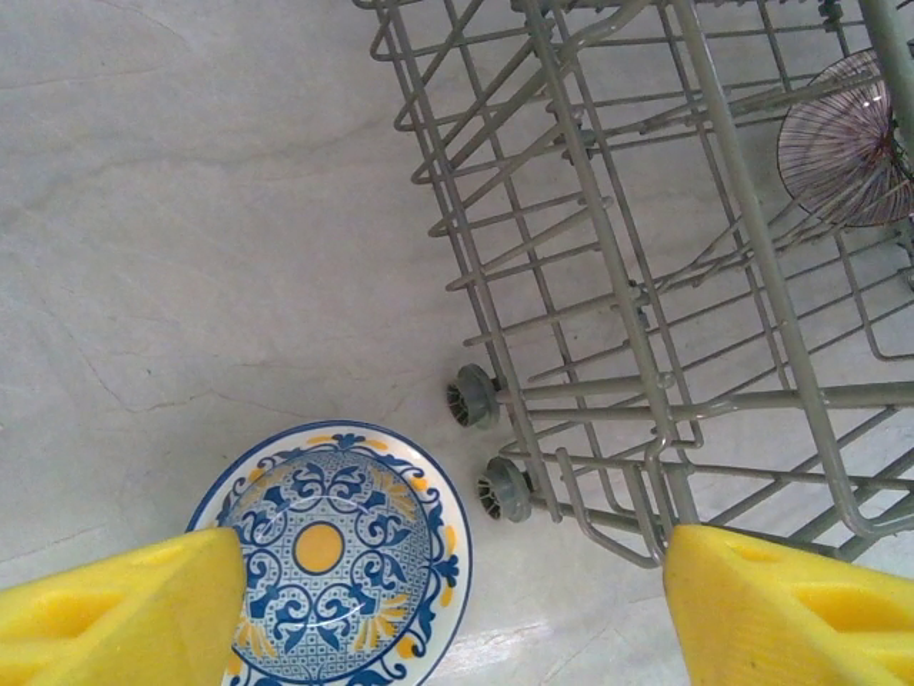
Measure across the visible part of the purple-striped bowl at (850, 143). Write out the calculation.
Physical size ≈ 11.2 cm
Opposite edges: (816, 78), (863, 226)
Size in pixels = √((863 − 816)² + (226 − 78)²) = 155 px
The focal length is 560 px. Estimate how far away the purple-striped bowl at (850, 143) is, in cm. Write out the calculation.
Distance = focal length × physical size ÷ size in pixels = 560 × 11.2 ÷ 155 = 40.5 cm
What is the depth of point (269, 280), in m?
0.285
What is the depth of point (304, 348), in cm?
28.7
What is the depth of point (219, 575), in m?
0.085
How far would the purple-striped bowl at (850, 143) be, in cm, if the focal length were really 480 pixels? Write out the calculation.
Distance = focal length × physical size ÷ size in pixels = 480 × 11.2 ÷ 155 = 34.7 cm
